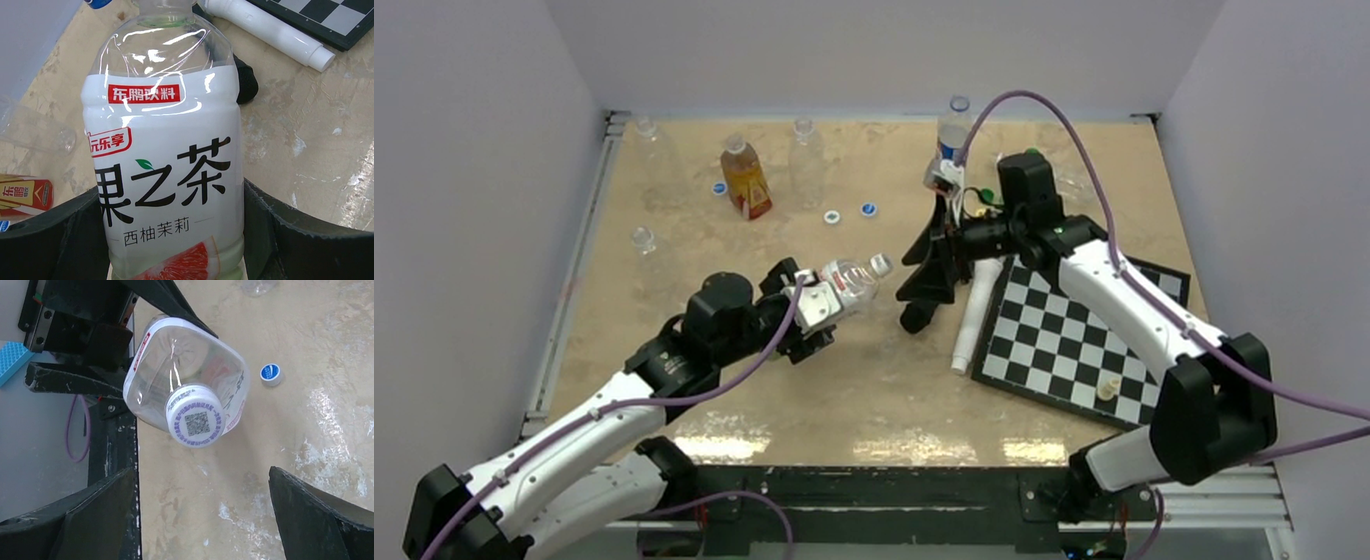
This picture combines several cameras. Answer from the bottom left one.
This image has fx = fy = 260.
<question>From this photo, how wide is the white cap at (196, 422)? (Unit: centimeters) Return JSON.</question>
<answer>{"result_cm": 3}</answer>
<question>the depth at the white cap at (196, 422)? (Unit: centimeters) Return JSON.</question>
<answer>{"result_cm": 13}</answer>
